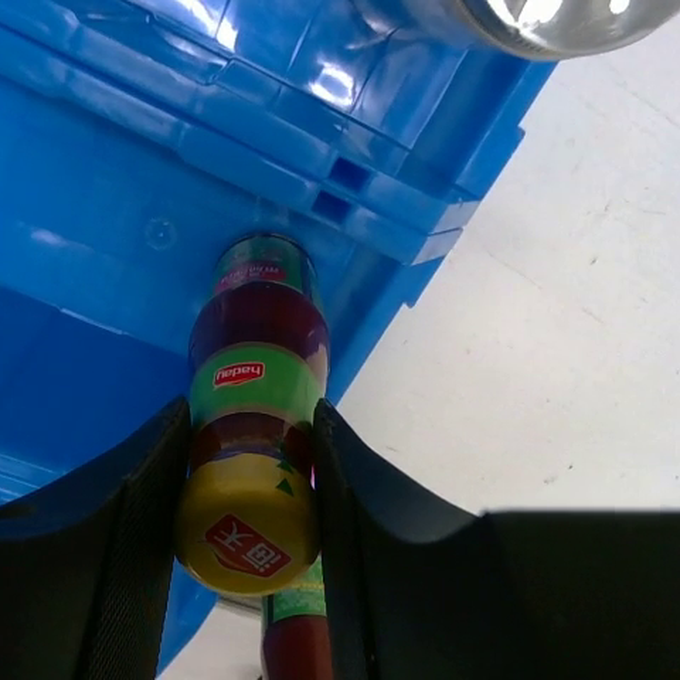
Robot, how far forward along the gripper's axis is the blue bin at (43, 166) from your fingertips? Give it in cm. Roughly 15.2 cm ahead of the tips.
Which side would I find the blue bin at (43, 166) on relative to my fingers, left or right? Left!
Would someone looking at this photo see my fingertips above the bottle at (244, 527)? Yes.
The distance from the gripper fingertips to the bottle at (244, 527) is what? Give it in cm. About 3.7 cm straight-line.
